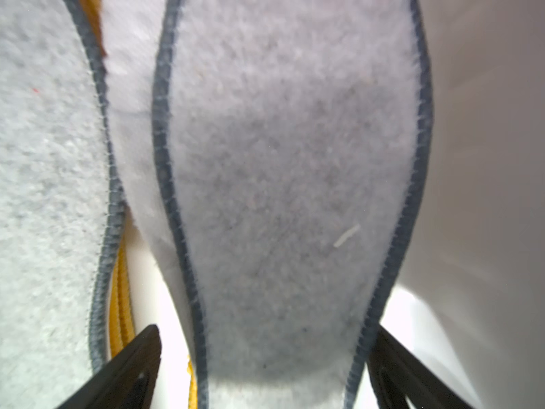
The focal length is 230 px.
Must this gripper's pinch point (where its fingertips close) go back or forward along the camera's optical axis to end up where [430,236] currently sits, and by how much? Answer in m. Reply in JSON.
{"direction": "forward", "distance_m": 0.022}

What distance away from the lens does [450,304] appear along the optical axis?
12.0 cm

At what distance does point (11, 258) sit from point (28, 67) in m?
0.068

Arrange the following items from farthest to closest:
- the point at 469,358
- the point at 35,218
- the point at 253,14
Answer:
the point at 469,358, the point at 35,218, the point at 253,14

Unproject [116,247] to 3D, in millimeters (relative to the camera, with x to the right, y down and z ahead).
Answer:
(-64, 17, 89)

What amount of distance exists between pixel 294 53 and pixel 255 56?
0.035ft

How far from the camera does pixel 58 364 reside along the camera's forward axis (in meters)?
0.096

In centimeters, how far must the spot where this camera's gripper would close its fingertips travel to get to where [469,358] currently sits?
11.1

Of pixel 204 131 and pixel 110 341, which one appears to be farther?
pixel 110 341

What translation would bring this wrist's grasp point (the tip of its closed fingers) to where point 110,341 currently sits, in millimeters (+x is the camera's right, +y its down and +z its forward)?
(-68, 6, 4)

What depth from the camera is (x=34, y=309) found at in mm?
91

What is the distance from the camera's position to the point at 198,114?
0.066 m

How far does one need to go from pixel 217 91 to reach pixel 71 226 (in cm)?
7.6

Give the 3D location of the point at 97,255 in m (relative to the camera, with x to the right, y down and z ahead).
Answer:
(-0.071, 0.019, 0.088)

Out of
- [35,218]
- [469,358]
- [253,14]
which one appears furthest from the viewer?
[469,358]

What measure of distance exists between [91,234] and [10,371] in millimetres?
76

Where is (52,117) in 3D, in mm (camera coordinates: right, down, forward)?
(-79, -29, 77)

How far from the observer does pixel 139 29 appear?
6.4 cm

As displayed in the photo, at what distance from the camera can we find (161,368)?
0.431 feet

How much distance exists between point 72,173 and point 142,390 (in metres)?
0.079

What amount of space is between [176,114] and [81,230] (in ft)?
0.202

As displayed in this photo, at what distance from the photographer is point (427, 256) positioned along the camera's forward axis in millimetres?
118

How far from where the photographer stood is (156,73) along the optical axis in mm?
63

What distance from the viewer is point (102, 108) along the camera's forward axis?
3.05 inches

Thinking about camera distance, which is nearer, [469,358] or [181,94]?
[181,94]

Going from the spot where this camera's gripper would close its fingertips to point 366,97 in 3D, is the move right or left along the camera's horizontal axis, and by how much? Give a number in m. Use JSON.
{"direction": "right", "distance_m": 0.033}

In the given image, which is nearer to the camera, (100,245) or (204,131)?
(204,131)
